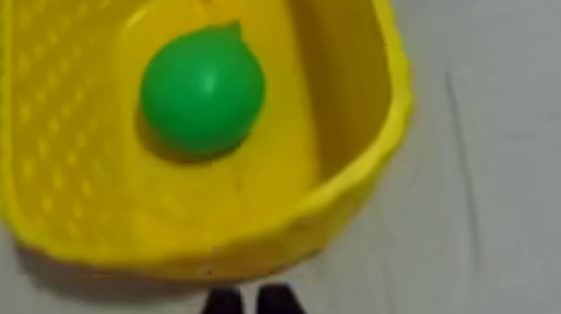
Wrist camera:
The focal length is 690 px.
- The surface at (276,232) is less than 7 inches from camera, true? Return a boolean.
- False
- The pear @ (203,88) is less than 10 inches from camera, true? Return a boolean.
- False
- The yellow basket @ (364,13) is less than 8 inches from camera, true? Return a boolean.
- False
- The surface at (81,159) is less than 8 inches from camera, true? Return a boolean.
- False
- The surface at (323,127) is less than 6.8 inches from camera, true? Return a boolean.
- False
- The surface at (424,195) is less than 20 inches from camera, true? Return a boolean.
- True
